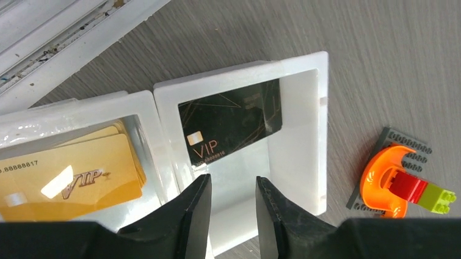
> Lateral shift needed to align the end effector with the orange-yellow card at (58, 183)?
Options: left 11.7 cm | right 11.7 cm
left 11.7 cm
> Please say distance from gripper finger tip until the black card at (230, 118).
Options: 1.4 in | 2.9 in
2.9 in
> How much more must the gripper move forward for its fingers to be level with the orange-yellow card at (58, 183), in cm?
1.3 cm
